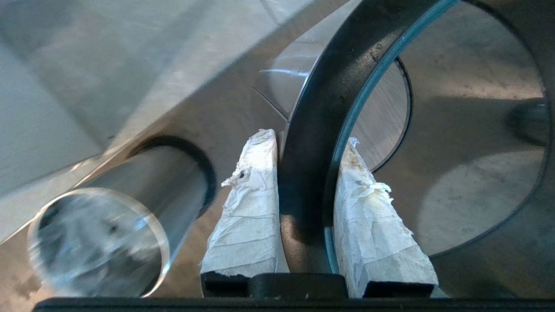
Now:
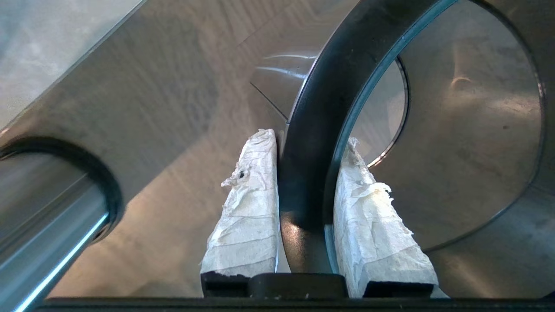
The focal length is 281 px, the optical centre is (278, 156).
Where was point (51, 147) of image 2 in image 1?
[175, 143]
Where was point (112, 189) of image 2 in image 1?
[211, 178]
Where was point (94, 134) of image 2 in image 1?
[205, 135]
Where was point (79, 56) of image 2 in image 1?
[206, 80]
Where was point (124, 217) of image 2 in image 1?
[215, 201]
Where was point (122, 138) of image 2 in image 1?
[224, 139]
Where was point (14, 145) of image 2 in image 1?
[151, 140]
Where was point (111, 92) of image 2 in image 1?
[223, 106]
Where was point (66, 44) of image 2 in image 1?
[200, 72]
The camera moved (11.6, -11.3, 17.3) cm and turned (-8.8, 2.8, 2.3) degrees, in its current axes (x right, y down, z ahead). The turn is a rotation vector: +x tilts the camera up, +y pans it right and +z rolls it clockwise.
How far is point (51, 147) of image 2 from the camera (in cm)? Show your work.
Same point in image 1: (175, 143)
Lens distortion: small
With the camera's turn undone = (175, 143) rotated by (8.8, -2.8, -2.3) degrees = (156, 103)
Disparity in x = 156 − 51 = 105 px
Pixels from centre = 156 − 278 = -122 px
Depth = (focal length × move right − pixels from centre × move ahead) ÷ disparity = (281 × 11.6 − (-122) × 17.3) ÷ 105 = (3259.6 − (-2110.6)) ÷ 105 = 5370.2 ÷ 105 = 51.1 cm
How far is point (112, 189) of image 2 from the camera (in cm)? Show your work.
Same point in image 1: (211, 178)
Lens distortion: small
With the camera's turn undone = (211, 178) rotated by (8.8, -2.8, -2.3) degrees = (196, 138)
Disparity in x = 196 − 112 = 84 px
Pixels from centre = 196 − 278 = -82 px
Depth = (focal length × move right − pixels from centre × move ahead) ÷ disparity = (281 × 11.6 − (-82) × 17.3) ÷ 84 = (3259.6 − (-1418.6)) ÷ 84 = 4678.2 ÷ 84 = 55.7 cm
